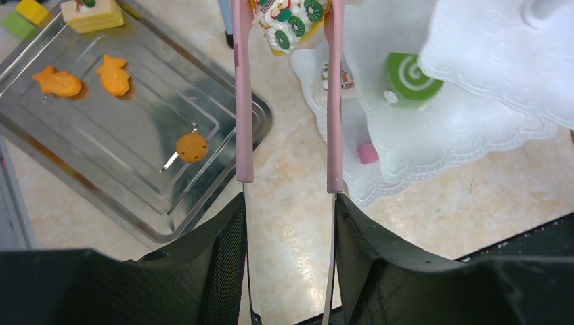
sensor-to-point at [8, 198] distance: 0.402 m.
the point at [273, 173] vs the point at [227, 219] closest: The point at [227, 219].
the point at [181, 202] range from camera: 0.415 m.
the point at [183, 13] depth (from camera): 0.436 m.
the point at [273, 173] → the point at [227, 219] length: 0.323 m.
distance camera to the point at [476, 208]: 0.447 m.
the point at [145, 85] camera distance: 0.424 m.
